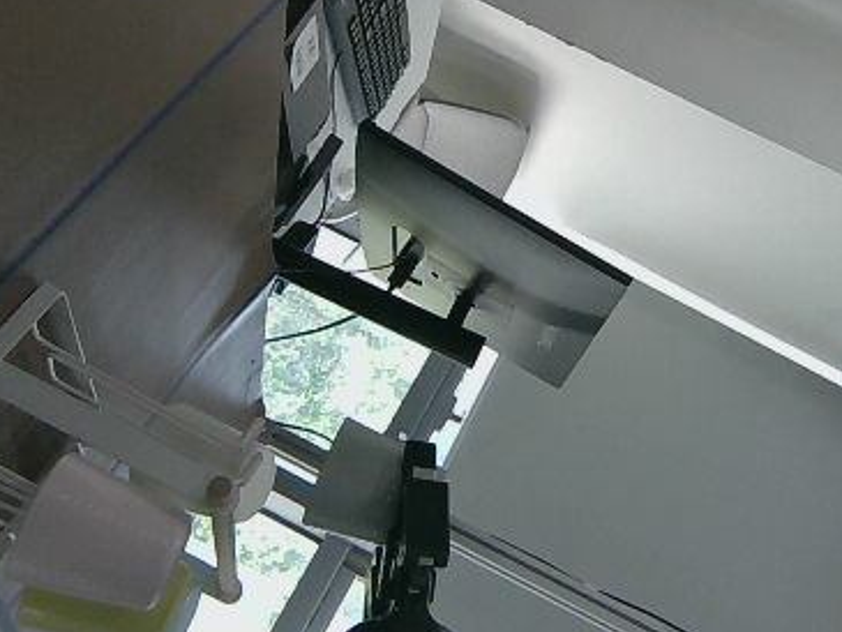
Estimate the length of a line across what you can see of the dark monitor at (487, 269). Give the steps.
Real size ≈ 31.1 cm
Edge pixels: (355, 191), (593, 332)
Size in pixels = √((593 − 355)² + (332 − 191)²) = 277 px
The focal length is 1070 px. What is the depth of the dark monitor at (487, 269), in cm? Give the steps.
Depth = focal length × real size / size in pixels = 1070 × 31.1 / 277 = 120.1 cm
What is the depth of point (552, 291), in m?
1.146
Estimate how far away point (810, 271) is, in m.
2.643
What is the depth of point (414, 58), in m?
1.729
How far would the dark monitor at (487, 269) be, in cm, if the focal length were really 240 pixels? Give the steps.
Depth = focal length × real size / size in pixels = 240 × 31.1 / 277 = 26.9 cm
